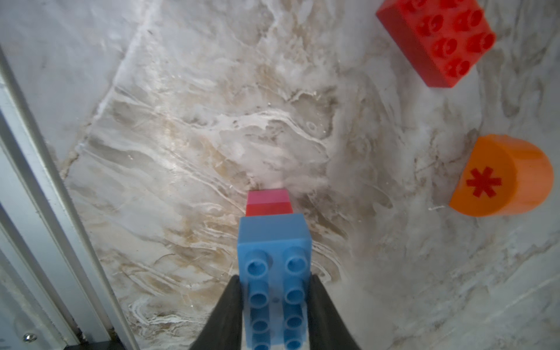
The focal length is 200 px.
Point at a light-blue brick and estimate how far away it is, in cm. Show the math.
Position in the image: (275, 237)
Endpoints: (241, 281), (308, 281)
Size in pixels = 308 - 241 = 67 px
Actual size ~ 3.0 cm
Depth = focal length * actual size / size in pixels = 200 * 3.0 / 67 = 9.0 cm
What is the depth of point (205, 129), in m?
0.14
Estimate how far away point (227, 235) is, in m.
0.17
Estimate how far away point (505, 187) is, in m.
0.15
